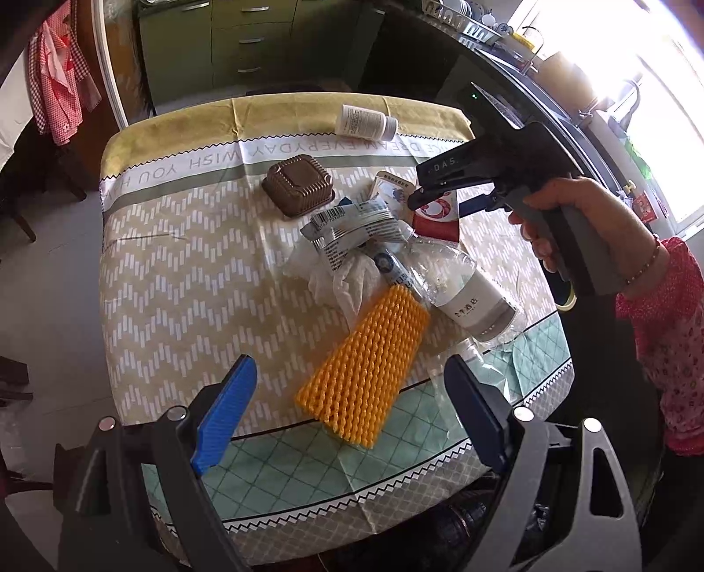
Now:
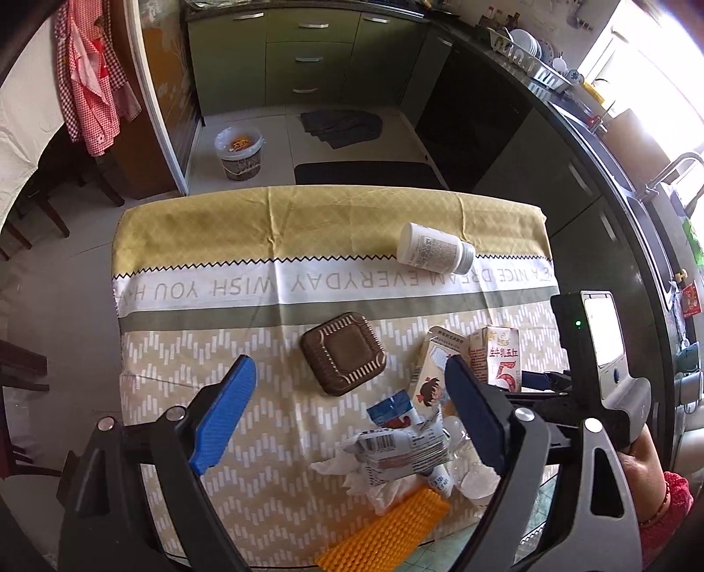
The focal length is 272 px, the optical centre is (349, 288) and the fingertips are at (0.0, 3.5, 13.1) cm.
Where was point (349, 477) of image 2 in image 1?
[312, 272]
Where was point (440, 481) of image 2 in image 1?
[405, 277]
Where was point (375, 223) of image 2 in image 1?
[316, 114]
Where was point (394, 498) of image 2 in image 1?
[363, 300]
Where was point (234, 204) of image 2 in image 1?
[206, 110]
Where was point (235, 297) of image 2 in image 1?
[207, 166]
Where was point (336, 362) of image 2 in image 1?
[291, 181]
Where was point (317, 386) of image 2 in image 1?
[278, 212]
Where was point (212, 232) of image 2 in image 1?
[187, 133]
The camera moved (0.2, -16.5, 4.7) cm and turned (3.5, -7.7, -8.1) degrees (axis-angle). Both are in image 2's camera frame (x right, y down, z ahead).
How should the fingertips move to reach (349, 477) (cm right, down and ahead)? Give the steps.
In image 1: (312, 272)
Lens distortion: too large to triangulate
Estimated depth ≈ 19.4 cm
Right of the camera ≈ 0.0 cm
Down from the camera ≈ 16.4 cm
Offset = (right, down, depth) - fingertips = (0.0, 16.4, 19.4) - (0.0, 3.5, 13.1) = (0.0, 12.9, 6.3) cm
Between the fingers? no
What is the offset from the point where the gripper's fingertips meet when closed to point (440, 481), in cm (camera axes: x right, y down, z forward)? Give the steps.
In image 1: (405, 277)
Lens distortion: too large to triangulate
Estimated depth ≈ 19.5 cm
Right of the camera ≈ 8.5 cm
Down from the camera ≈ 17.9 cm
Offset = (right, down, depth) - fingertips = (8.5, 17.9, 19.5) - (0.0, 3.5, 13.1) = (8.5, 14.4, 6.4) cm
Between the fingers? no
